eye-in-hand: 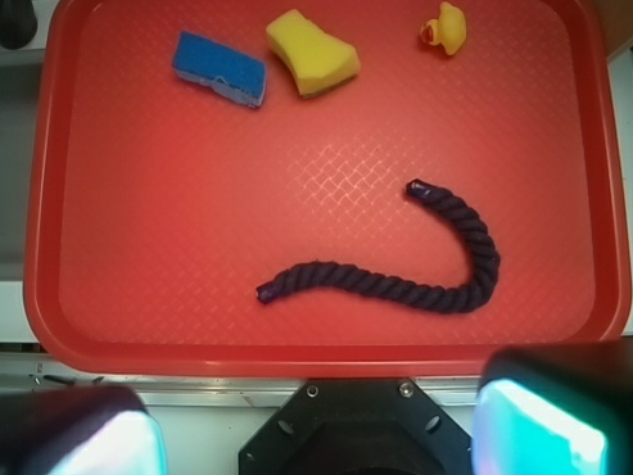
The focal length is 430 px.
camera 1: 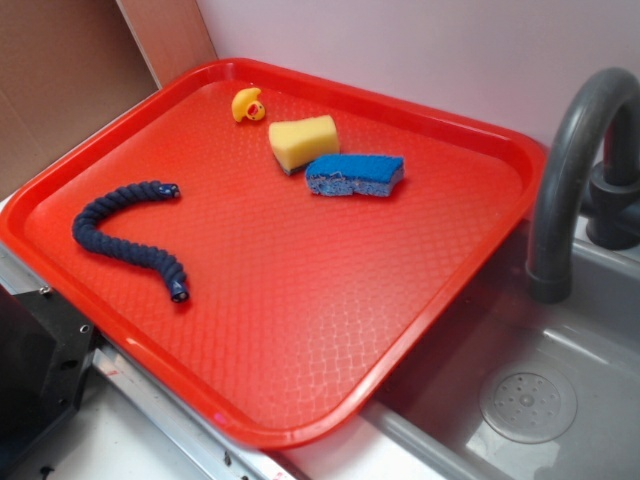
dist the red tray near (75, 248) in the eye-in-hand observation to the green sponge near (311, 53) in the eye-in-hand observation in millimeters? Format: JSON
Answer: {"estimate_mm": 209}
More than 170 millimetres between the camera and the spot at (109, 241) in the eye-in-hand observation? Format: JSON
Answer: {"estimate": true}
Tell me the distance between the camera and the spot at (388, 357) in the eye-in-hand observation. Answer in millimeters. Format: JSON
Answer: {"estimate_mm": 271}
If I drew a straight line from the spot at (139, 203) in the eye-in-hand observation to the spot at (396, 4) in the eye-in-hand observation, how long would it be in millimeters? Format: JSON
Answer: {"estimate_mm": 236}
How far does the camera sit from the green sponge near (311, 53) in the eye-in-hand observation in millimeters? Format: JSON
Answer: {"estimate_mm": 272}
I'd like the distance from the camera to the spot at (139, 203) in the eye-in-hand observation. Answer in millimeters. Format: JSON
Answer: {"estimate_mm": 294}
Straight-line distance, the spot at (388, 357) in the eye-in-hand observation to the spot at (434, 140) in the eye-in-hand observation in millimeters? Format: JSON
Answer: {"estimate_mm": 152}
